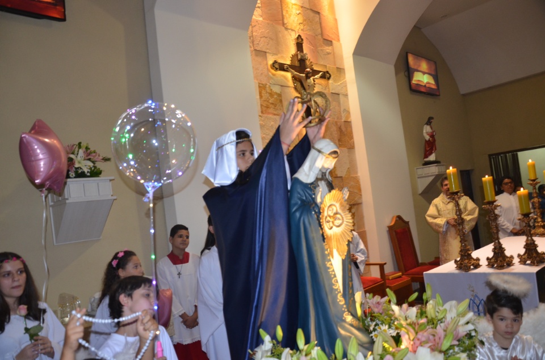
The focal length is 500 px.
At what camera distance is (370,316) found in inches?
98.1

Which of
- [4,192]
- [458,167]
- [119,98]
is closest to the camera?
[4,192]

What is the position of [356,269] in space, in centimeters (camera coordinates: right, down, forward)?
(92, 97, 546)

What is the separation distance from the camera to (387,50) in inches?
330

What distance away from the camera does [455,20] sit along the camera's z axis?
10.6 m

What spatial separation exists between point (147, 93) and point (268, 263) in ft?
11.4

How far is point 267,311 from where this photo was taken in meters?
2.22

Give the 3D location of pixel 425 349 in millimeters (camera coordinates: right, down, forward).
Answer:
(608, 675, 1986)

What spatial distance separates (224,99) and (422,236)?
17.4 ft

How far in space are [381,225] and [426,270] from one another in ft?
3.07

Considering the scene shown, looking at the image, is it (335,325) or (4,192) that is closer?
(335,325)

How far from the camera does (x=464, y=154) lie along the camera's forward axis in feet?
37.7

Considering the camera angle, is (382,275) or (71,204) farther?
(382,275)

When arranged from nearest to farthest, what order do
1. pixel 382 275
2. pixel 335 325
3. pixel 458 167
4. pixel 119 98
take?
1. pixel 335 325
2. pixel 119 98
3. pixel 382 275
4. pixel 458 167

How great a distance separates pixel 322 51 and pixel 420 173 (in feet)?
10.7

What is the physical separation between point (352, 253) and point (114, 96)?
122 inches

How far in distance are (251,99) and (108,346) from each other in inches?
156

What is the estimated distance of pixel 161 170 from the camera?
118 inches

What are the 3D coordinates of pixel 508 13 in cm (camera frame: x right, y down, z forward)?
(491, -346, 1039)

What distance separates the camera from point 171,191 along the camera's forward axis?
5000mm

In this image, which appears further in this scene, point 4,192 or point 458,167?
point 458,167

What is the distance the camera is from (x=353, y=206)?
7.69 m

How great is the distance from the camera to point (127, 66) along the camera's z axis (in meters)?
5.09
